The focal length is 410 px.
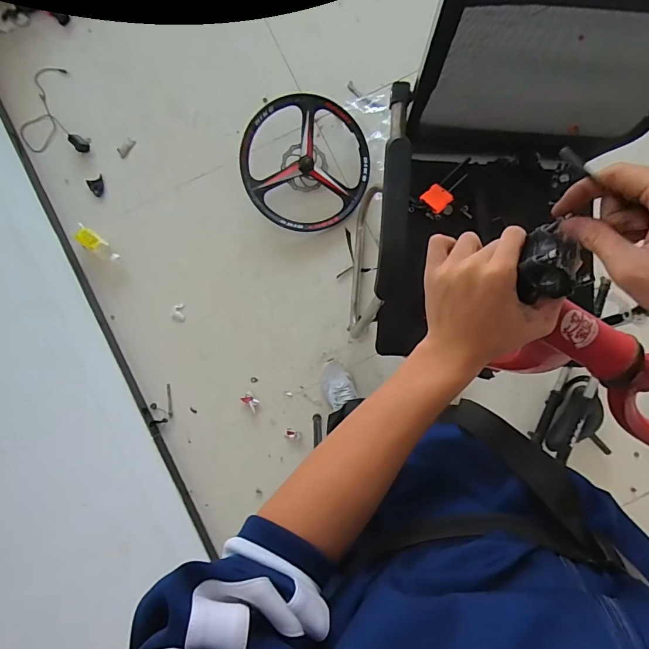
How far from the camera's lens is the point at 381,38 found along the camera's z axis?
1337 mm

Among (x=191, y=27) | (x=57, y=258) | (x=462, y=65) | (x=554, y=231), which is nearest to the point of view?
(x=554, y=231)

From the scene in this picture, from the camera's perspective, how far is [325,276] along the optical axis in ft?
4.379

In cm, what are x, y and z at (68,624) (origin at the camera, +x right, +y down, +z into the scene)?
(-50.2, 58.7, 79.5)

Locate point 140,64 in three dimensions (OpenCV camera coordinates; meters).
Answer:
(-0.614, -0.868, 1.356)

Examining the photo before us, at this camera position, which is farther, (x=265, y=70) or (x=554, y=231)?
(x=265, y=70)

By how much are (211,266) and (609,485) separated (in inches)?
58.40

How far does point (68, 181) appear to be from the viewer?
1.329m

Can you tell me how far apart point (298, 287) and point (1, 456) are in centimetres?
85.9

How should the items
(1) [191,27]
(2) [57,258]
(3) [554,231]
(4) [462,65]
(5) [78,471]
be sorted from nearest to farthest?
(3) [554,231] < (4) [462,65] < (5) [78,471] < (2) [57,258] < (1) [191,27]

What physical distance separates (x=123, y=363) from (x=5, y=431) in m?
0.578

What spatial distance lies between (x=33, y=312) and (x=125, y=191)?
1.695 ft

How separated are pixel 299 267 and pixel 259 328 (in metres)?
0.238

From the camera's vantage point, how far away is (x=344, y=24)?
53.92 inches

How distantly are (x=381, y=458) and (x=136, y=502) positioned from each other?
0.985 meters

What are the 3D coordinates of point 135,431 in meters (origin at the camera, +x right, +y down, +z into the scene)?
(-0.550, 0.311, 1.181)

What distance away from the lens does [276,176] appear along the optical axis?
130.2 cm

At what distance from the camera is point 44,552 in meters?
0.749

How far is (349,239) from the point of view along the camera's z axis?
1.334 meters

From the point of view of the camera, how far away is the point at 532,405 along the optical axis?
51.88 inches

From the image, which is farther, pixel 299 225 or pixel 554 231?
pixel 299 225

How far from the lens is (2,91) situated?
1.321 metres
